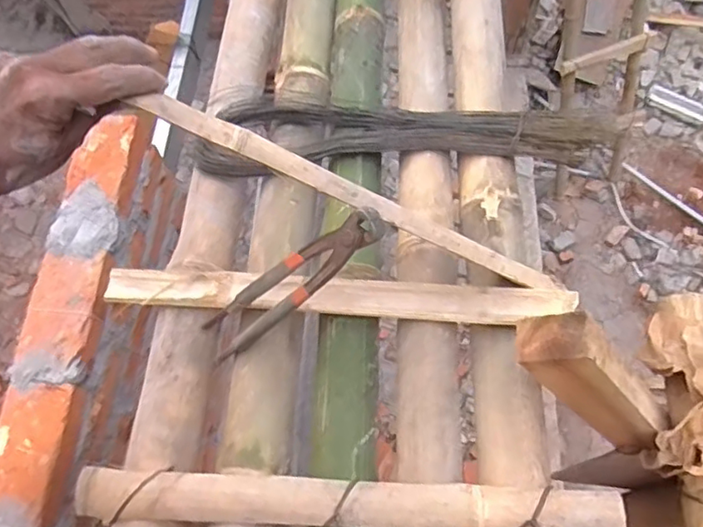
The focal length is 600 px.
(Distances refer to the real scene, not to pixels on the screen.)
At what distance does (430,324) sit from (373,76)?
12.43 inches

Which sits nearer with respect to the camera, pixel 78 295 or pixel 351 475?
pixel 351 475

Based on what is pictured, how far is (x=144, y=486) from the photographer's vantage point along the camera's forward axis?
0.508 meters

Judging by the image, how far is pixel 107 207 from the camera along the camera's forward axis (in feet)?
2.589

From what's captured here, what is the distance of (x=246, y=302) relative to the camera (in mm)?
550

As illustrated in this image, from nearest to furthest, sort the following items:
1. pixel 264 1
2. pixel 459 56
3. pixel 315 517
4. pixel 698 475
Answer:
pixel 315 517
pixel 698 475
pixel 459 56
pixel 264 1

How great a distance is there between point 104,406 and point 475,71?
61.3 centimetres

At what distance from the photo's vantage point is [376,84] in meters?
0.700

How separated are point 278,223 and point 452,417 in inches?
10.24

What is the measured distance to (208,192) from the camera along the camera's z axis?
0.646m

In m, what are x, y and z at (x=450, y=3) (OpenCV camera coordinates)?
(0.124, -0.326, 0.755)

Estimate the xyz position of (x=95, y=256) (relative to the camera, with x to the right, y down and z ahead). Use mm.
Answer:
(-326, -9, 765)

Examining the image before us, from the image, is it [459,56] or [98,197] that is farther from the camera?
[98,197]

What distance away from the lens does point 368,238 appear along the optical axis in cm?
47.4

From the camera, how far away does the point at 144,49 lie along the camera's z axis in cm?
43.8

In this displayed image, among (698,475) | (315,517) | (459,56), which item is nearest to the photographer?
(315,517)

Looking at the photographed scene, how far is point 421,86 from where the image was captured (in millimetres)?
677

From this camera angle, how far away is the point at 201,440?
56.1 centimetres

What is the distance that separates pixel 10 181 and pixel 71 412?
0.379m

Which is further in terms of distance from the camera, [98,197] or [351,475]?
[98,197]

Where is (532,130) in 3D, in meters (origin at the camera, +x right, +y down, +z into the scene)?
(0.185, -0.136, 0.614)

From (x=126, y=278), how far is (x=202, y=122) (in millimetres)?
232

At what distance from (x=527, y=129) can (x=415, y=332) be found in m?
0.242
